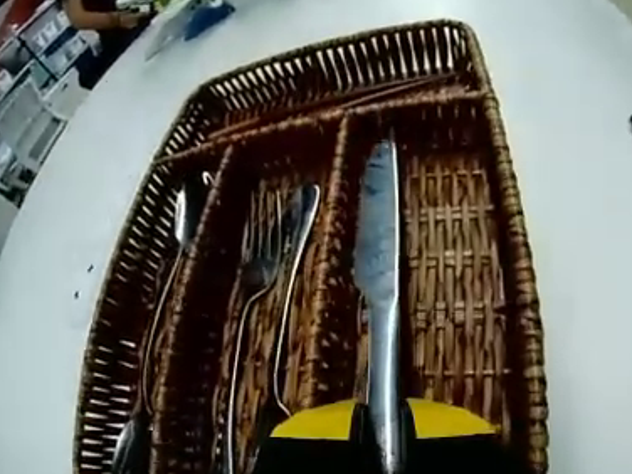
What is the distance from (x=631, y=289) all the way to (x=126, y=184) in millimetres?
473

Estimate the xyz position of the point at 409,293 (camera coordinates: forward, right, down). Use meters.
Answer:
(0.175, 0.047, 0.029)

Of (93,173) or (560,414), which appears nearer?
(560,414)

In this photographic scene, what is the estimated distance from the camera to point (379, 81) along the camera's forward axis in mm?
272

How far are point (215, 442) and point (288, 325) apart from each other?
0.273 feet

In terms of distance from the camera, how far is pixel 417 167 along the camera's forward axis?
211 millimetres

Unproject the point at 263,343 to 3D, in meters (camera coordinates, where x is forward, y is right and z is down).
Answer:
(0.194, -0.031, 0.060)

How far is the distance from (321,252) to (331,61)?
18.7cm

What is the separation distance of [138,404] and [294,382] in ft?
0.420

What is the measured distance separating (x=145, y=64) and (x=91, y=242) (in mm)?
537

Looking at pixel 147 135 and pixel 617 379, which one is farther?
pixel 147 135

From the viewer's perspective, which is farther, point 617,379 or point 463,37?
point 463,37

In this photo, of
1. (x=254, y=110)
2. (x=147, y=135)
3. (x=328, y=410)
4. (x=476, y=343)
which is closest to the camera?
(x=328, y=410)

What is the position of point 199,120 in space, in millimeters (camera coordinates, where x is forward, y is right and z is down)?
(313, -113, -110)

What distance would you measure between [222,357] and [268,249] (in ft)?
0.240

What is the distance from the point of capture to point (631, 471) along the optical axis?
8.3cm

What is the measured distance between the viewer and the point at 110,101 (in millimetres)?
657

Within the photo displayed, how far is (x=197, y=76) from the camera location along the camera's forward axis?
0.465 metres

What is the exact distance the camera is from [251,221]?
24.2 centimetres

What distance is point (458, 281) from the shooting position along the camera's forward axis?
0.549ft

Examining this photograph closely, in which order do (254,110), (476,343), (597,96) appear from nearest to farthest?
(476,343)
(597,96)
(254,110)

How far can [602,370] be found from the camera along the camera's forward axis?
115mm

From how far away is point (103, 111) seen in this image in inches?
25.16
